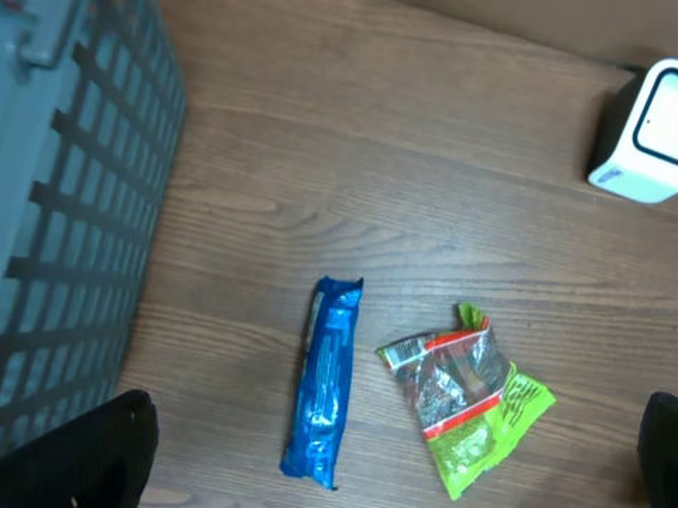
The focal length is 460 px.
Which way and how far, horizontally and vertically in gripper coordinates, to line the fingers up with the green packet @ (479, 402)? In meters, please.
You'd move 0.082 meters right and 0.238 meters down.
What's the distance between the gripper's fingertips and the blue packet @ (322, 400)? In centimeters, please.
33.4 centimeters away.
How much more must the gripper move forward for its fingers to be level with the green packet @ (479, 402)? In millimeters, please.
250 millimeters more.
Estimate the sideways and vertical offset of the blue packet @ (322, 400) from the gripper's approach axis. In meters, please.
It's 0.061 meters left and 0.225 meters down in the gripper's frame.
